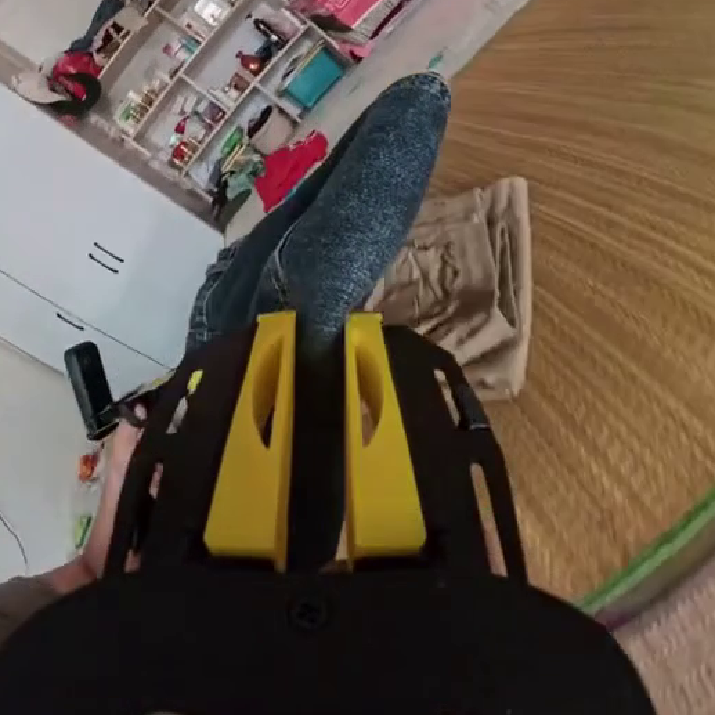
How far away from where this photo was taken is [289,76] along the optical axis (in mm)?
2039

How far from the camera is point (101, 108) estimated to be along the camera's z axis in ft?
6.377

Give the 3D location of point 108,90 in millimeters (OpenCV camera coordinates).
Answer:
(-1677, -1773, 1889)

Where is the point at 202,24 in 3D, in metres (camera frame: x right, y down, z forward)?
(-0.973, -2.125, 1.790)

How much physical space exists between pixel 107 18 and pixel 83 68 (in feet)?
1.272

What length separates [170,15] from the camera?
167.3 cm

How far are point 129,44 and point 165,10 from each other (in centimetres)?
32.9

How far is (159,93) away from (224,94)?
0.466 meters

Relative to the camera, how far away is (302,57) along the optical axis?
6.531 ft

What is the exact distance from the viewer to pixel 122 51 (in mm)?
1700

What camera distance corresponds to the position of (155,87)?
1.982 m

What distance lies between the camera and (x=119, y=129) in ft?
6.769

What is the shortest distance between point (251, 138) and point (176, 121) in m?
0.606

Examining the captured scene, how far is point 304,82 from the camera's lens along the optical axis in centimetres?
206.1

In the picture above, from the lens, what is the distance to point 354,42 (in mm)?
1799

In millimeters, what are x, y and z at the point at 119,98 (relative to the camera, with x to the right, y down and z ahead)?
(-1614, -1732, 1960)
